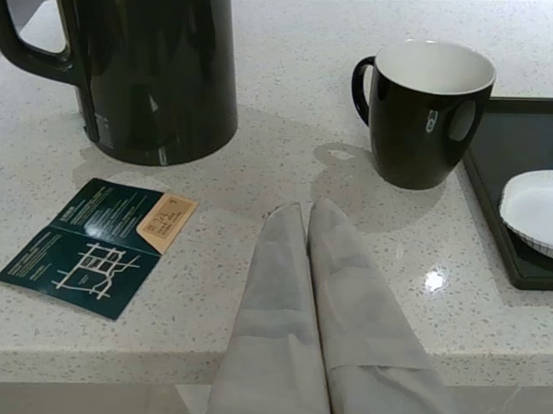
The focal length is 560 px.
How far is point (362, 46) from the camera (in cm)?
66.4
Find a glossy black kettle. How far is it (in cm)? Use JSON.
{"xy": [151, 40], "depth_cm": 42.2}
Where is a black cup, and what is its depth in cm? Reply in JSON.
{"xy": [429, 109], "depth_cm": 40.0}
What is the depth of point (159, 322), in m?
0.366
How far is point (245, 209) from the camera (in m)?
0.449
